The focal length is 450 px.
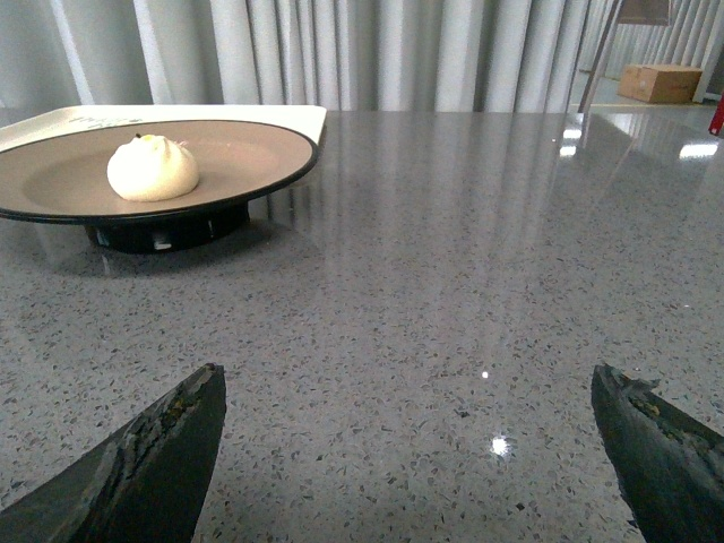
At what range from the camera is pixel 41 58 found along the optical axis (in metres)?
0.71

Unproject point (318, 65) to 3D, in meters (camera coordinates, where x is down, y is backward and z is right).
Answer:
(-0.319, -0.674, -0.066)

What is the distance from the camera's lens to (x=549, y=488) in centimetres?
14.8

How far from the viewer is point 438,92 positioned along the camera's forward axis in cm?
71.3

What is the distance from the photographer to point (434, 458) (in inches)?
6.22

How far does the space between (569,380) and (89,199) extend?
0.32 metres

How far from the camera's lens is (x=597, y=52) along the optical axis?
713mm

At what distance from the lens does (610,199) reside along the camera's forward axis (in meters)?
0.38

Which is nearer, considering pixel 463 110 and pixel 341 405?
pixel 341 405

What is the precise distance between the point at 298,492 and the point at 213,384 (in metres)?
0.07

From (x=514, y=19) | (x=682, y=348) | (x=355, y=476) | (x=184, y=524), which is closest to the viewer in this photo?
(x=184, y=524)

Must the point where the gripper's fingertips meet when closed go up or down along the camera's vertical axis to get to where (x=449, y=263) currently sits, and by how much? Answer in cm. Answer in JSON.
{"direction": "up", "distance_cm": 3.1}

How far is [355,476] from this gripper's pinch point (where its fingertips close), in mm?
69

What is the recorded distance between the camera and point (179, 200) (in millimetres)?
305

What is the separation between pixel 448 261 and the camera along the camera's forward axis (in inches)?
11.28

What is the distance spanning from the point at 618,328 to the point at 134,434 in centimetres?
22.5

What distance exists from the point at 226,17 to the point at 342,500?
0.70m

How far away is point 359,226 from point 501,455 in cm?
20.9

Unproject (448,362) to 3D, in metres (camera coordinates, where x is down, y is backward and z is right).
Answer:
(0.038, -0.202, 0.039)

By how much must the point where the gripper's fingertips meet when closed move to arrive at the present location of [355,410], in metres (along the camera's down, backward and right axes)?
(0.030, -0.076, -0.010)

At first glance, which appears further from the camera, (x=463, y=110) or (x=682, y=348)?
(x=463, y=110)

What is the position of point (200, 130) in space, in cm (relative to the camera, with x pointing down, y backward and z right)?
(-13.1, -40.1, -14.5)

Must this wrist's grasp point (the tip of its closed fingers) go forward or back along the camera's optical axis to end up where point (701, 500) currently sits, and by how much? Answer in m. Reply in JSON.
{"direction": "back", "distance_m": 0.029}

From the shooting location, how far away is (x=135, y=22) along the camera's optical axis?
670 millimetres

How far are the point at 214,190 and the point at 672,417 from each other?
0.31m

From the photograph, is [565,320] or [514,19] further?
[514,19]

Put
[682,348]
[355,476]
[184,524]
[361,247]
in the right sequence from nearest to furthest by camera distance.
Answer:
1. [184,524]
2. [355,476]
3. [682,348]
4. [361,247]
